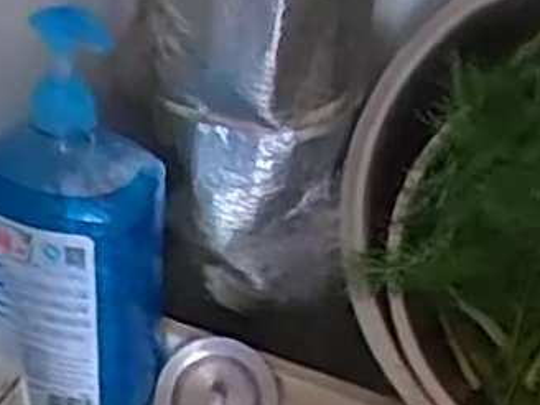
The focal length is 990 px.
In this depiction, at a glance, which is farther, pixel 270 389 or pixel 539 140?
pixel 270 389

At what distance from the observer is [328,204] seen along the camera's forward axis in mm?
694

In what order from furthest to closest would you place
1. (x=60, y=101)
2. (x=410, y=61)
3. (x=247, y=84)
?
(x=410, y=61), (x=247, y=84), (x=60, y=101)

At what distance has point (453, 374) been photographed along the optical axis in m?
0.694

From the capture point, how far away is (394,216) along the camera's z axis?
665mm

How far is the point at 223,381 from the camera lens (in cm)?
67.9

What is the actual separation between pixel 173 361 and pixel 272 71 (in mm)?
212

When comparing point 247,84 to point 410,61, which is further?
point 410,61

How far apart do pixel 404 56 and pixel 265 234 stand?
0.513 ft

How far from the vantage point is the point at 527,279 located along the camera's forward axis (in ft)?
2.247

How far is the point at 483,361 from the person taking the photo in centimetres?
68.9

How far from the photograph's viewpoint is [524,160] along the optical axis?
0.613 metres

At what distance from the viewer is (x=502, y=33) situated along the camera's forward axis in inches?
26.51

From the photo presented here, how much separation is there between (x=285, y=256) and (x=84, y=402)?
6.89 inches

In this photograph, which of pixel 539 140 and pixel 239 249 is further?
pixel 239 249

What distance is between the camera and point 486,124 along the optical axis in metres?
0.607

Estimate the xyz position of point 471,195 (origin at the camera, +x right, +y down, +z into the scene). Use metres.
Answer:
(0.127, -0.005, 0.623)

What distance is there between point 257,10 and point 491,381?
0.298m

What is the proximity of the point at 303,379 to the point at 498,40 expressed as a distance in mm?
266

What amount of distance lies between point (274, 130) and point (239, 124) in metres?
0.024

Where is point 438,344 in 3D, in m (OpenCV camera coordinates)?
(0.121, 0.102, 0.710)

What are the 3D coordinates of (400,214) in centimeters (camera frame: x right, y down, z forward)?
(8.7, 0.8, 66.2)

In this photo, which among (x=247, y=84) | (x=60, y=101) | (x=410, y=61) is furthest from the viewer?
(x=410, y=61)
